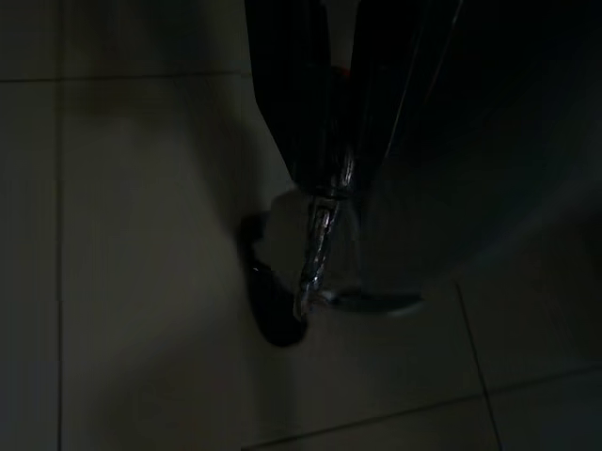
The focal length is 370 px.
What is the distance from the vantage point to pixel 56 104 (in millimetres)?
609

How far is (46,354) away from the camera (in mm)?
501

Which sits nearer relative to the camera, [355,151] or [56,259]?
[355,151]

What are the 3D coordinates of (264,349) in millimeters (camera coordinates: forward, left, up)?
(534, 52, -169)

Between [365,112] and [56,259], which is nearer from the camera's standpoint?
[365,112]

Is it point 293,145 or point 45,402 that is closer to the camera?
point 293,145

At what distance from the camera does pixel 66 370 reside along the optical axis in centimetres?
49.9

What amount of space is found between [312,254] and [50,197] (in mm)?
589

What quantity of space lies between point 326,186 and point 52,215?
0.590 m

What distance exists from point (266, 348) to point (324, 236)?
47.0 centimetres

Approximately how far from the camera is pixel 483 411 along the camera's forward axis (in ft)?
1.828

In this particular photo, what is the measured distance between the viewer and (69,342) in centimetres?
50.9

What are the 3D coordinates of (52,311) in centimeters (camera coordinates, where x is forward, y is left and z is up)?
(51.6, 34.2, -11.1)

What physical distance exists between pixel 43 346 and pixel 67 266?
0.110 m

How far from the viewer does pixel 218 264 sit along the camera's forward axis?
22.09 inches

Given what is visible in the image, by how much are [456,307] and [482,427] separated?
6.88 inches

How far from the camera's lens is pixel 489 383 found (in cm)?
57.1

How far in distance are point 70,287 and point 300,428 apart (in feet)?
1.236

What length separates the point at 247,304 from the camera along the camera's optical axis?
551 millimetres

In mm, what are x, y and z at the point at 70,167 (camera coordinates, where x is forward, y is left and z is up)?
(574, 353, 97)

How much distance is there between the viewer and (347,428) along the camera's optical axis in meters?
0.524
